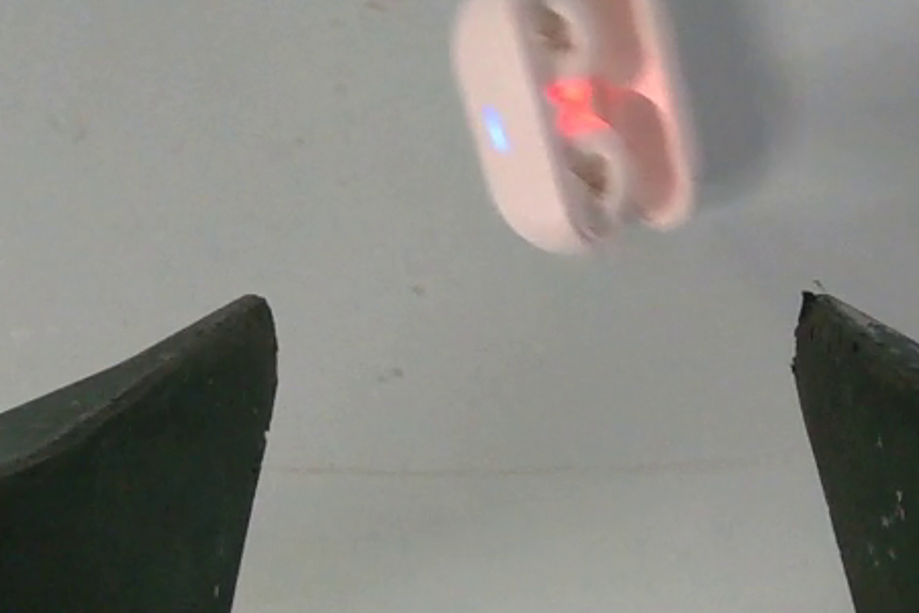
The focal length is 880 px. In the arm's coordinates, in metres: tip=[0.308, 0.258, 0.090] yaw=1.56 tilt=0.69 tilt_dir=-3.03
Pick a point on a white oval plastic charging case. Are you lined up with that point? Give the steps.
White oval plastic charging case: pixel (564, 45)
Going straight down, the gripper lands at: (559, 242)
Error right in the image ~ 0.001 m
Error up in the image ~ 0.044 m
Image right, in the arm's axes = (cos(yaw), sin(yaw)) = (cos(1.56), sin(1.56)) = (0.011, 1.000)
Image up, in the arm's axes = (-sin(yaw), cos(yaw)) = (-1.000, 0.011)
Move = error right * image right + error up * image up = 0.001 * (0.011, 1.000) + 0.044 * (-1.000, 0.011) = (-0.044, 0.001) m
Goal = tip + move = (0.308, 0.258) + (-0.044, 0.001) = (0.264, 0.259) m
Distance to move = sqrt((-0.044)**2 + 0.001**2) = 0.044 m
Lined up (within 0.02 m)? 0.044 >= 0.02, so no
